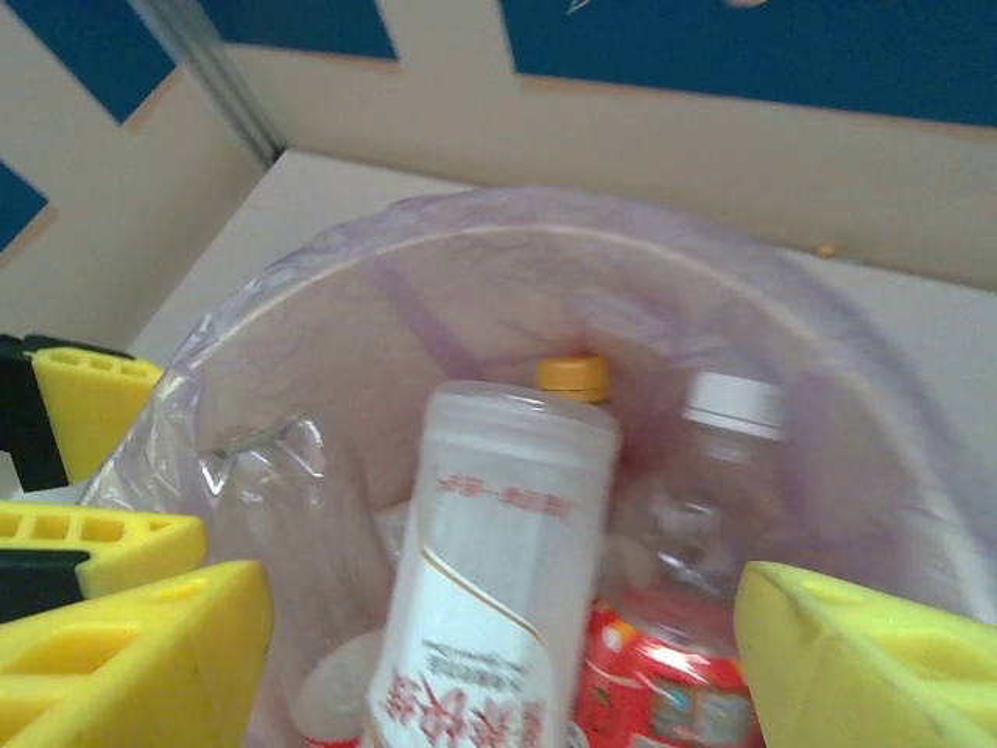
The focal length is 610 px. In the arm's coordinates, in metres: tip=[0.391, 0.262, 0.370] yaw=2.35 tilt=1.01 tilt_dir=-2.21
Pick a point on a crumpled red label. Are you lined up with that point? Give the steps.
Crumpled red label: pixel (662, 692)
Where the gripper would land if lowered straight down: (585, 662)
Offset right in the picture ~ 0.023 m
Offset up in the picture ~ -0.009 m
Picture right, in the arm's axes = (cos(yaw), sin(yaw)) = (cos(2.35), sin(2.35)) = (-0.703, 0.711)
Picture up, in the arm's axes = (-sin(yaw), cos(yaw)) = (-0.711, -0.703)
Move = offset right * picture right + offset up * picture up = 0.023 * (-0.703, 0.711) + (-0.009) * (-0.711, -0.703) = (-0.010, 0.023) m
Target = tip + move = (0.391, 0.262) + (-0.010, 0.023) = (0.381, 0.285) m
Distance to move = sqrt((-0.010)**2 + 0.023**2) = 0.025 m
Lined up (within 0.02 m)? 0.025 >= 0.02, so no
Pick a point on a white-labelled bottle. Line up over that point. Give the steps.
White-labelled bottle: pixel (499, 546)
Where the gripper would land if lowered straight down: (585, 662)
Offset right in the picture ~ -0.020 m
Offset up in the picture ~ 0.030 m
Picture right, in the arm's axes = (cos(yaw), sin(yaw)) = (cos(2.35), sin(2.35)) = (-0.703, 0.711)
Picture up, in the arm's axes = (-sin(yaw), cos(yaw)) = (-0.711, -0.703)
Move = offset right * picture right + offset up * picture up = -0.020 * (-0.703, 0.711) + 0.030 * (-0.711, -0.703) = (-0.007, -0.035) m
Target = tip + move = (0.391, 0.262) + (-0.007, -0.035) = (0.384, 0.227) m
Distance to move = sqrt((-0.007)**2 + (-0.035)**2) = 0.036 m
Lined up before moving (within 0.02 m)? 0.036 >= 0.02, so no
